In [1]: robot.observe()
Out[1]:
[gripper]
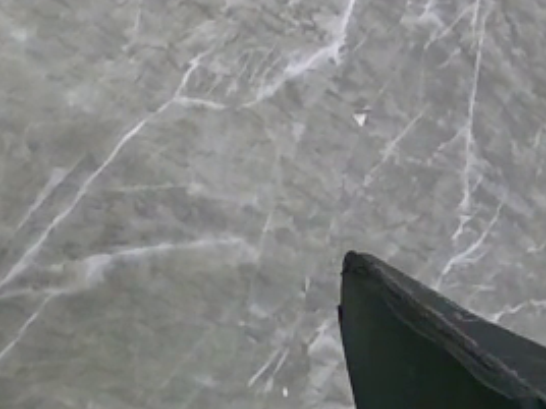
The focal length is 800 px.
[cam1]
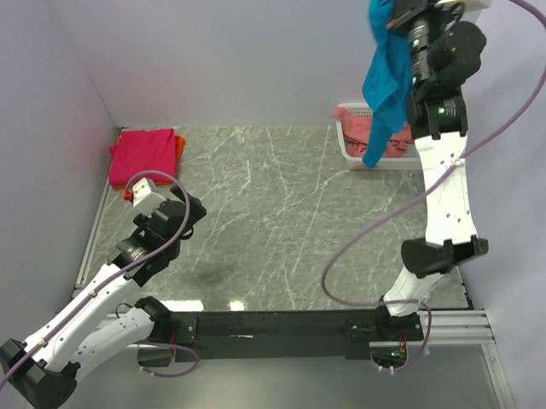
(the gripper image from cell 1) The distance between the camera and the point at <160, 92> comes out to 38 centimeters.
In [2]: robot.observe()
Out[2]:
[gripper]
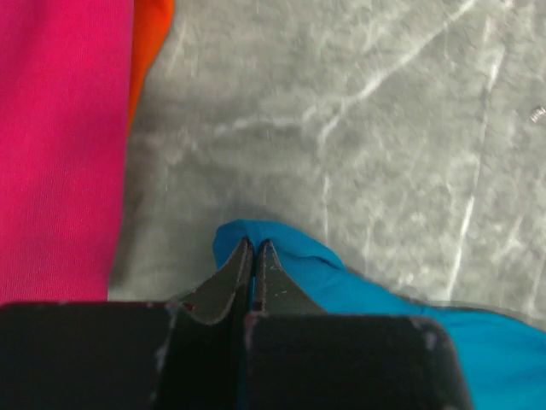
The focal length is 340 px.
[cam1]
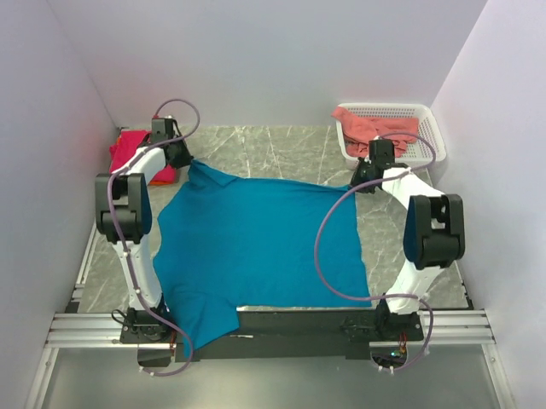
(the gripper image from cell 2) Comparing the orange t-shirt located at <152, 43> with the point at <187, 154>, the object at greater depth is the point at <187, 154>.
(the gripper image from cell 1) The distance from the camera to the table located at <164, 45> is 39 centimeters.
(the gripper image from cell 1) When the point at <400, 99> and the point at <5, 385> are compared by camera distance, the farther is the point at <400, 99>.
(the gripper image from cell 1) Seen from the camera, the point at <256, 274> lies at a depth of 41 centimeters.
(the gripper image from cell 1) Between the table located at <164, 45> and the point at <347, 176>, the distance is 13 centimeters.
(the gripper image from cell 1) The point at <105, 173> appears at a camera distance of 36 centimeters.
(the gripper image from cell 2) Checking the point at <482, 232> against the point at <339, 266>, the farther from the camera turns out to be the point at <482, 232>.
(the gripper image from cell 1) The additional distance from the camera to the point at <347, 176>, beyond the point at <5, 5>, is 11 centimeters.
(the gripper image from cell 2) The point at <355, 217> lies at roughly 22 centimeters from the camera.
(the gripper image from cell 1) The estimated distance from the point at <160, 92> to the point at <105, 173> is 5 centimeters.
